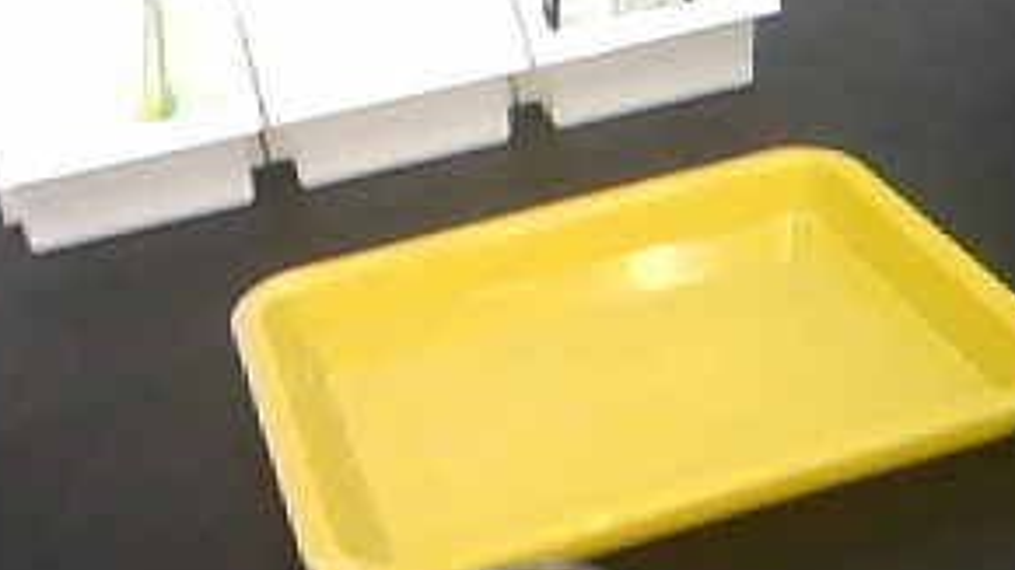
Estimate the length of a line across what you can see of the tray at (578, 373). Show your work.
Actual span ≈ 33.0 cm
Opposite edges: (274, 460), (974, 260)
Apparent span = √((974 - 274)² + (460 - 260)²) = 728 px
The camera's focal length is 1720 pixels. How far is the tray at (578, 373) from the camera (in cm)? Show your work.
Depth = focal length · actual span / apparent span = 1720 · 33.0 / 728 = 78.0 cm
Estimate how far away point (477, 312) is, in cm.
87.0
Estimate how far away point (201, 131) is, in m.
0.959
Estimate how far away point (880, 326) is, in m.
0.811
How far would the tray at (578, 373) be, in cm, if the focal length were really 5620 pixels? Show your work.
Depth = focal length · actual span / apparent span = 5620 · 33.0 / 728 = 254.8 cm
